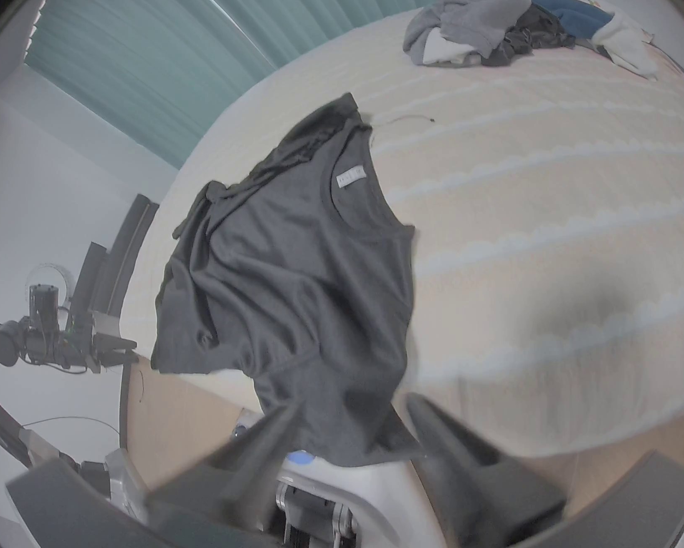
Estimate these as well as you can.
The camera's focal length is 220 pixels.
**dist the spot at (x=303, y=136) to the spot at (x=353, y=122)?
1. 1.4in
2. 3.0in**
2.

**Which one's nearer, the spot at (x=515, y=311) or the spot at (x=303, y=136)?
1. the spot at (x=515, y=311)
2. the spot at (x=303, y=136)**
1.

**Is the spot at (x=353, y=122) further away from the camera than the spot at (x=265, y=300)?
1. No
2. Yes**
2.

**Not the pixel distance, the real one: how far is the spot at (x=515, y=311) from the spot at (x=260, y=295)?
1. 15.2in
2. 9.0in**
2.

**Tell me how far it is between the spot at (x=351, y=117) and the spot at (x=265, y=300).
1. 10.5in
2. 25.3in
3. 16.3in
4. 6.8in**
1.

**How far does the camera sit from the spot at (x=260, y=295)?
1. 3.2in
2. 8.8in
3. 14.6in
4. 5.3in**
2.

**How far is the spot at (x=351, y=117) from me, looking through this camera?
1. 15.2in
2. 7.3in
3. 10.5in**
3.

